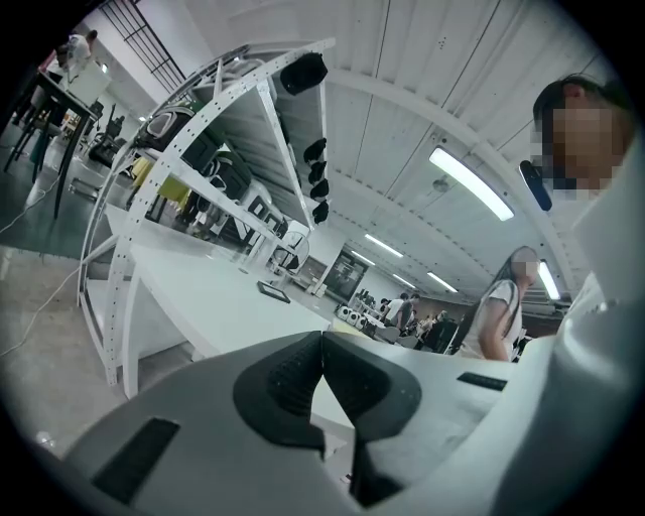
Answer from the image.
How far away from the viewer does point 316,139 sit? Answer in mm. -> 1025
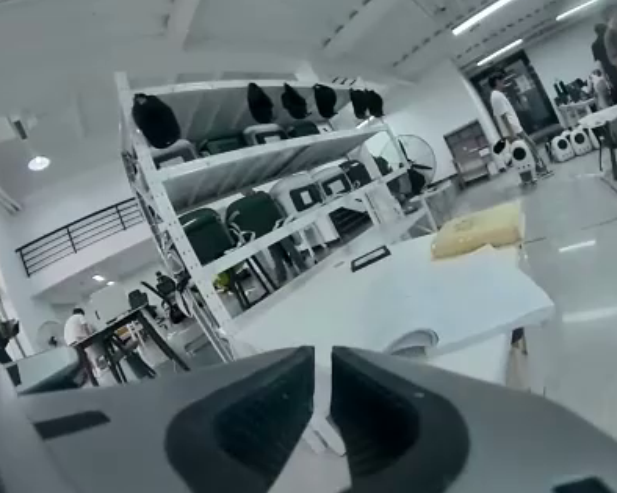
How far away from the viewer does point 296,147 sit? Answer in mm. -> 1280
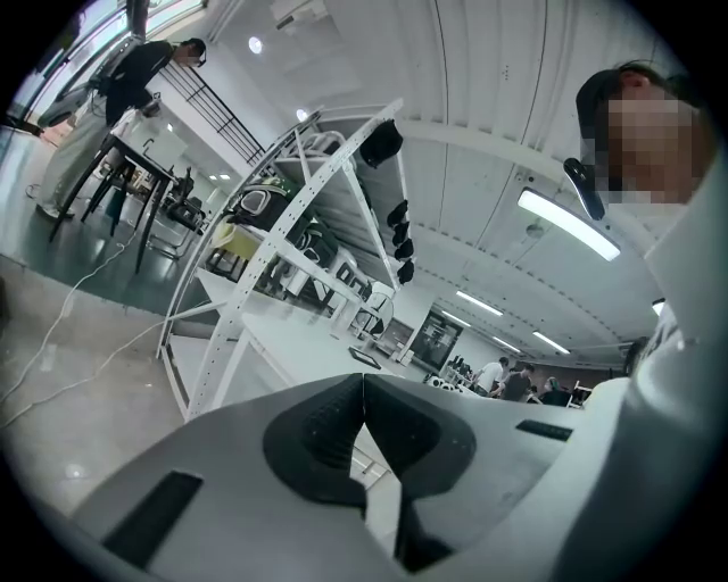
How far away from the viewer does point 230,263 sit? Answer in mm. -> 2363
